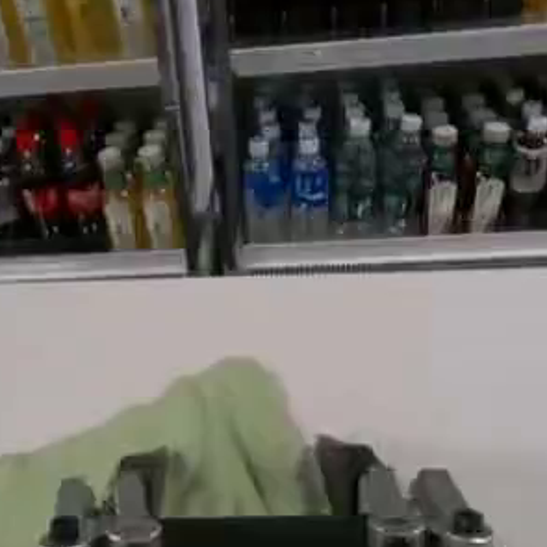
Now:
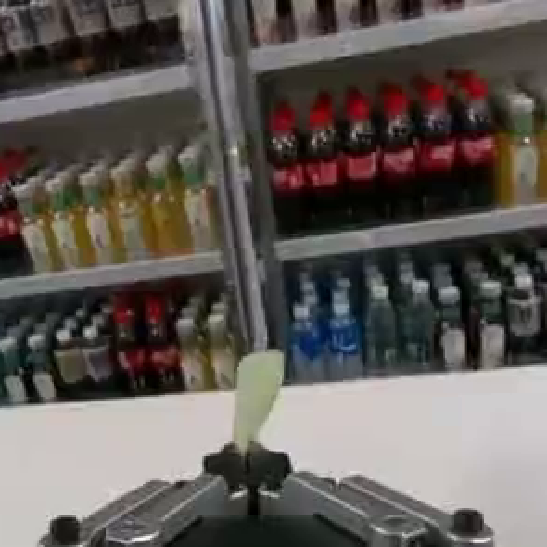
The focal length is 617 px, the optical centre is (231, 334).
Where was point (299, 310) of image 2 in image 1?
[256, 146]
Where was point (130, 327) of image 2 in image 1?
[38, 157]
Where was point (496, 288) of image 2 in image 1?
[502, 131]
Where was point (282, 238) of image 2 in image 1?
[240, 44]
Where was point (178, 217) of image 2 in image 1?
[100, 3]
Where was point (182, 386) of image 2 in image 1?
[107, 238]
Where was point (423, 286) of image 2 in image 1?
[414, 123]
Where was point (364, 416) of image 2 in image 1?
[422, 349]
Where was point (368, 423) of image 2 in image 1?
[433, 366]
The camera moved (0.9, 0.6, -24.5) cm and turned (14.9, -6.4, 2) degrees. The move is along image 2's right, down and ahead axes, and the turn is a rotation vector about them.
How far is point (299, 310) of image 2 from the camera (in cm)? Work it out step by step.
In image 1: (256, 146)
Lens distortion: small
Corrected for the turn = (256, 146) rotated by (-14.9, 6.4, -2) degrees = (320, 309)
Shift in x = 320 - 299 = 21 px
Pixels from centre = 320 - 231 = 89 px
Depth = (focal length · move right - pixels from centre · move ahead) / shift = (617 · 0.9 - 89 · (-24.5)) / 21 = (555.3 - (-2180.5)) / 21 = 2735.8 / 21 = 130.3 cm
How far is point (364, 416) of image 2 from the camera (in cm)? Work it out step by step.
In image 1: (422, 349)
Lens distortion: small
Corrected for the turn = (422, 349) rotated by (-14.9, 6.4, -2) degrees = (514, 510)
Shift in x = 514 - 364 = 150 px
Pixels from centre = 514 - 231 = 283 px
Depth = (focal length · move right - pixels from centre · move ahead) / shift = (617 · 0.9 - 283 · (-24.5)) / 150 = (555.3 - (-6933.5)) / 150 = 7488.8 / 150 = 49.9 cm
